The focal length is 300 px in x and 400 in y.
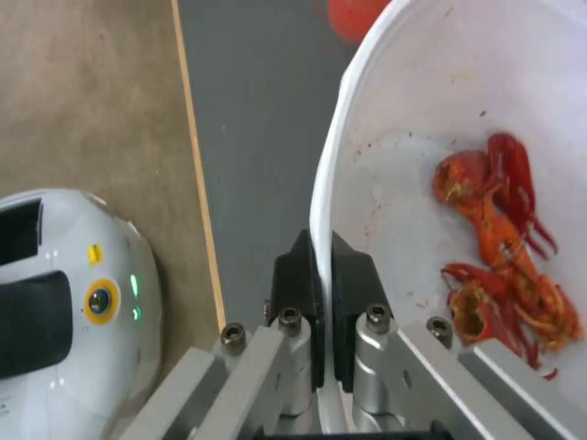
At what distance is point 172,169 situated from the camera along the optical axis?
3.568 feet

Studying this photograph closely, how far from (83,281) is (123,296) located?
0.100 metres

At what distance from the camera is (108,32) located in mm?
1175

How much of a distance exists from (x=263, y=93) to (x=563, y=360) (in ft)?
0.852

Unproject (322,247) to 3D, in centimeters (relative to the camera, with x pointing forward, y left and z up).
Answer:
(11.4, -1.1, -0.7)

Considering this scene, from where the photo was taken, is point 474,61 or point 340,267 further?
point 474,61

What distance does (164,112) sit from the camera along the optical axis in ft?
3.676

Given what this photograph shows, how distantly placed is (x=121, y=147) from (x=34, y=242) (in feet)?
1.298

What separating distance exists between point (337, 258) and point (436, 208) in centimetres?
12.9

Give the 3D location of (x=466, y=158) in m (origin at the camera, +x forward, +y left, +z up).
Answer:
(0.206, -0.121, 0.033)

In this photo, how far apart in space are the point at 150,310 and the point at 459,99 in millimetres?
880

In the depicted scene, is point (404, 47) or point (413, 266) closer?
point (404, 47)

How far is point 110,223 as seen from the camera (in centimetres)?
83.4

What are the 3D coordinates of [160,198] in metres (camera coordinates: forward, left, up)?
(1.072, 0.484, 0.063)

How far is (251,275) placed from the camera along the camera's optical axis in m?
0.233

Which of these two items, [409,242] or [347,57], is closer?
[409,242]

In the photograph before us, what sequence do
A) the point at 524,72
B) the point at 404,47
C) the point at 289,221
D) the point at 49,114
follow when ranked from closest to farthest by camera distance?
the point at 404,47, the point at 524,72, the point at 289,221, the point at 49,114

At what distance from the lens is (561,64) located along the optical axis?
16.9 cm

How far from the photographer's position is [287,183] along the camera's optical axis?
0.246 meters

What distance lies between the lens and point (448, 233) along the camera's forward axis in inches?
8.25

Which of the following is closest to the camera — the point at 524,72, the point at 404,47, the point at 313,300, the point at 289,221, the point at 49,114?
the point at 313,300

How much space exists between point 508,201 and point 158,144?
112.9cm

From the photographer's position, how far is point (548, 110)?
18.3cm
